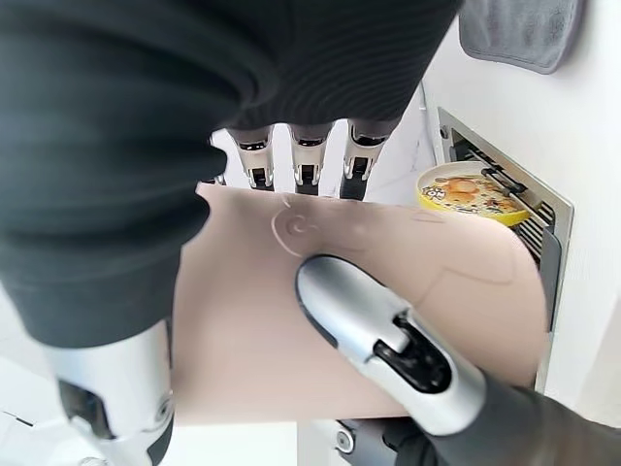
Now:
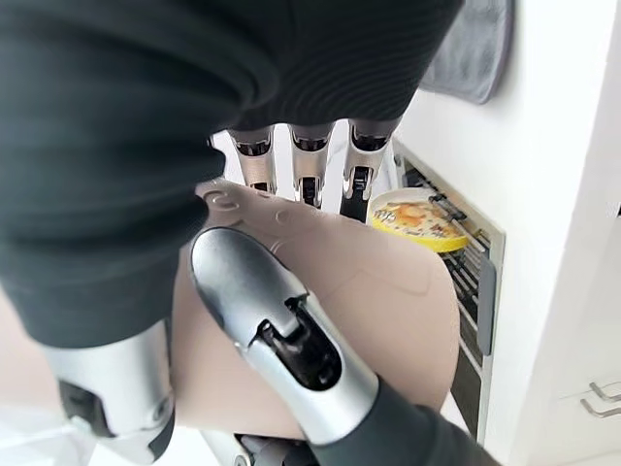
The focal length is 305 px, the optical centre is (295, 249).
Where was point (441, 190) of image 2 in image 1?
[495, 162]
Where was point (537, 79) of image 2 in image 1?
[613, 48]
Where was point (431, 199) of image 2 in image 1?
[484, 172]
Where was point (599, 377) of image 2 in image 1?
out of view
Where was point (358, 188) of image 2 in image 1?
moved
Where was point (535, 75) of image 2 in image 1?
[610, 44]
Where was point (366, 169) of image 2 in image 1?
moved
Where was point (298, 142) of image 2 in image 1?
on the gripper
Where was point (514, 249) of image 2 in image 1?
[584, 224]
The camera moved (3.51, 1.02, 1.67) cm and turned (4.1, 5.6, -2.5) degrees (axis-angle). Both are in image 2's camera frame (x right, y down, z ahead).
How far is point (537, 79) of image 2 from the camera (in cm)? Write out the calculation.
Match in image 1: (613, 48)
Lens distortion: too large to triangulate
Depth by eye ≈ 25.8 cm
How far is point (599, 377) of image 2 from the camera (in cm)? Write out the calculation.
Match in image 1: out of view, so can't triangulate
Depth by eye ≈ 55.2 cm
